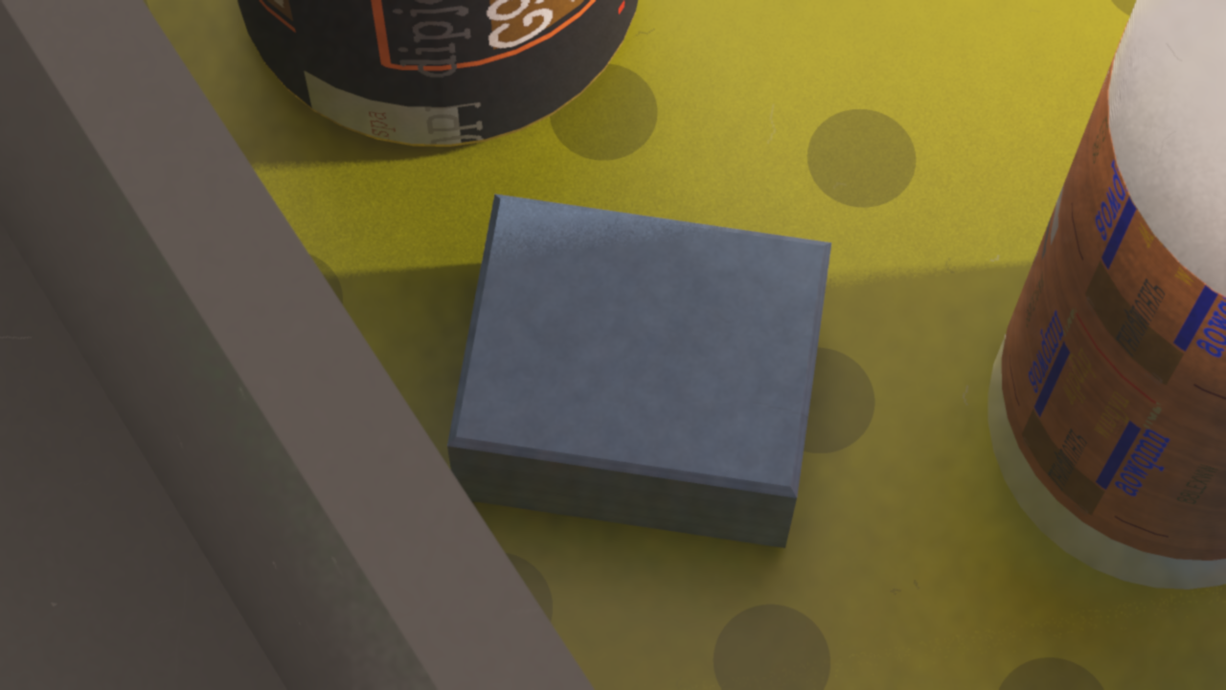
Find the distance between the block at (639, 370) and point (1076, 345).
Options: 0.7 cm | 6.6 cm | 1.5 cm | 3.1 cm
-> 6.6 cm
From point (600, 650), how far is point (228, 640)?
Options: 5.5 cm | 9.5 cm
-> 5.5 cm
Straight-line distance, point (630, 454) to point (396, 128)?
Options: 7.2 cm | 13.9 cm
-> 7.2 cm
What distance is there between point (431, 33) and point (520, 0) (cm)?
-> 1.4 cm
Estimate how far from the lens the block at (639, 370) is.
Options: 17.3 cm | 37.9 cm
-> 37.9 cm
Camera-to-point (1076, 345) range?
Options: 50.1 cm | 72.5 cm | 34.5 cm | 105.1 cm
-> 34.5 cm
Where along the depth axis is point (396, 128), counting from the camera?
Options: 41.2 cm | 69.6 cm
-> 41.2 cm
